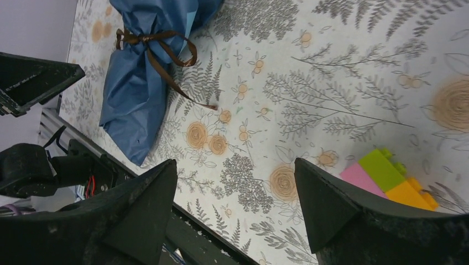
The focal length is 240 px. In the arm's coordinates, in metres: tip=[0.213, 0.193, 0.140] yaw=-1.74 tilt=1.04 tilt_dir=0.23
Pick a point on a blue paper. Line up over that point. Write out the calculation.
Blue paper: pixel (134, 101)
Going straight down, the gripper lands at: (305, 155)
Offset right in the picture: about -0.207 m
Offset up in the picture: about 0.070 m
Picture right, in the arm's axes = (cos(yaw), sin(yaw)) = (cos(-1.74), sin(-1.74)) = (-0.168, -0.986)
Picture up, in the arm's axes = (-sin(yaw), cos(yaw)) = (0.986, -0.168)
Move = offset right * picture right + offset up * picture up = -0.207 * (-0.168, -0.986) + 0.070 * (0.986, -0.168) = (0.104, 0.192) m
New position = tip + move = (0.213, 0.193) + (0.104, 0.192) = (0.317, 0.385) m
Distance to move = sqrt(0.104^2 + 0.192^2) = 0.218 m
Lined up before moving (within 0.02 m)? 0.218 >= 0.02, so no
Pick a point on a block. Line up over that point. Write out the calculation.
Block: pixel (386, 173)
Going straight down, the gripper lands at: (305, 155)
Offset right in the picture: about 0.077 m
Offset up in the picture: about -0.012 m
Picture right, in the arm's axes = (cos(yaw), sin(yaw)) = (cos(-1.74), sin(-1.74)) = (-0.168, -0.986)
Picture up, in the arm's axes = (-sin(yaw), cos(yaw)) = (0.986, -0.168)
Move = offset right * picture right + offset up * picture up = 0.077 * (-0.168, -0.986) + (-0.012) * (0.986, -0.168) = (-0.025, -0.074) m
New position = tip + move = (0.213, 0.193) + (-0.025, -0.074) = (0.188, 0.119) m
Distance to move = sqrt((-0.025)^2 + (-0.074)^2) = 0.078 m
Lined up before moving (within 0.02 m)? 0.078 >= 0.02, so no
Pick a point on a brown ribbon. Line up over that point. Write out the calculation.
Brown ribbon: pixel (126, 36)
Going straight down, the gripper lands at: (305, 155)
Offset right in the picture: about -0.240 m
Offset up in the picture: about 0.172 m
Picture right, in the arm's axes = (cos(yaw), sin(yaw)) = (cos(-1.74), sin(-1.74)) = (-0.168, -0.986)
Picture up, in the arm's axes = (-sin(yaw), cos(yaw)) = (0.986, -0.168)
Move = offset right * picture right + offset up * picture up = -0.240 * (-0.168, -0.986) + 0.172 * (0.986, -0.168) = (0.210, 0.208) m
New position = tip + move = (0.213, 0.193) + (0.210, 0.208) = (0.423, 0.401) m
Distance to move = sqrt(0.210^2 + 0.208^2) = 0.296 m
Lined up before moving (within 0.02 m)? 0.296 >= 0.02, so no
